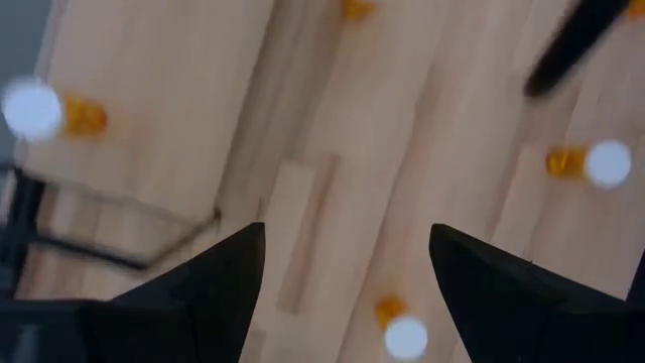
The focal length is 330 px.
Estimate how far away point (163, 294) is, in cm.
6.1
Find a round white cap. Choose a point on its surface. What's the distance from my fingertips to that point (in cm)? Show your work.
Where the fingertips would meet: pixel (354, 242), depth: about 11.0 cm
Round white cap: pixel (32, 106), depth: about 25.9 cm
Forward = object depth - fingertip depth = 25.9 - 11.0 = 14.9 cm
Right of the fingertips: about -24.4 cm
Down from the fingertips: about -8.2 cm
Total distance = sqrt(forward^2 + right^2 + down^2) = sqrt(14.9^2 + (-24.4)^2 + (-8.2)^2) = 29.7 cm
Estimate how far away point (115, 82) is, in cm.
32.3
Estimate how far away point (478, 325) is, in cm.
8.1
